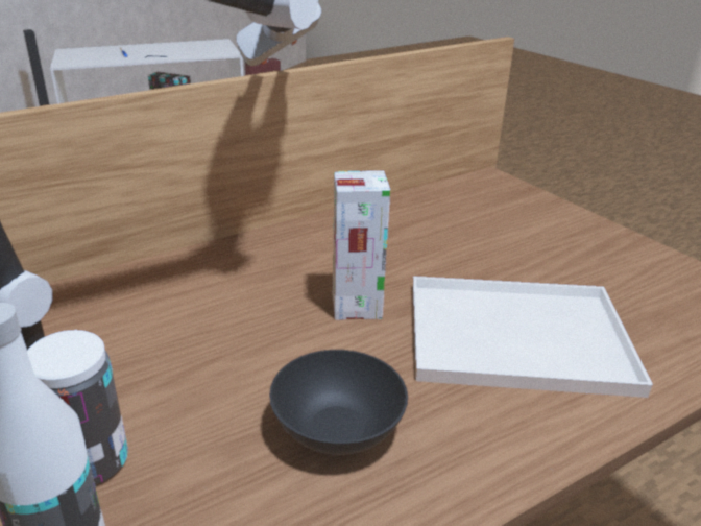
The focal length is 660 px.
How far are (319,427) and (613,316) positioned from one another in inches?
18.65

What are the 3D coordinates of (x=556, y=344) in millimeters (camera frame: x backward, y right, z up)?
(-930, 285, -114)

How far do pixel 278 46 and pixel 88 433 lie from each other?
0.57 m

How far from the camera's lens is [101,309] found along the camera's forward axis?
97.6 cm

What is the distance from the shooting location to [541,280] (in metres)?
1.08

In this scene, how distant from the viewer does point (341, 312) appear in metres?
0.96

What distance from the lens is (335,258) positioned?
0.94 m

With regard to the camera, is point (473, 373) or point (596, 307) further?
point (596, 307)

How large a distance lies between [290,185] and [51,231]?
427 millimetres

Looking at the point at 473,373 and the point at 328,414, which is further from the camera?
the point at 473,373

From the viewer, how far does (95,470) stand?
2.221 feet

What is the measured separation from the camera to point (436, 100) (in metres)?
1.33

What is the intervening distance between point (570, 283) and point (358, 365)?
0.44 meters

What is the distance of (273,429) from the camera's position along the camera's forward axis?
2.538ft

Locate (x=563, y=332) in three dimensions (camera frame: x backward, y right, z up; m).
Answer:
(-0.956, 0.304, -0.099)

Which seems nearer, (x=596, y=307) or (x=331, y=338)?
(x=331, y=338)

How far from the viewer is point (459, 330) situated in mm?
952
